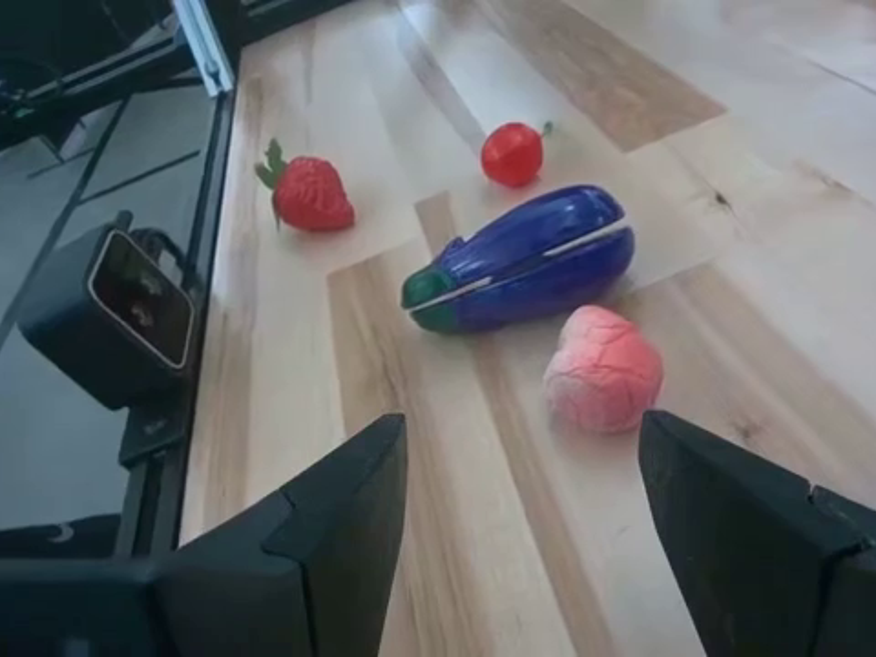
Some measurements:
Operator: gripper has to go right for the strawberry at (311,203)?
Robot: No
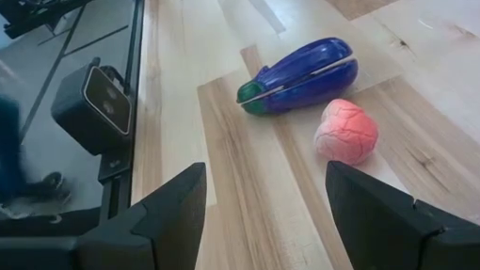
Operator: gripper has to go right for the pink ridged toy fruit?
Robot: Yes
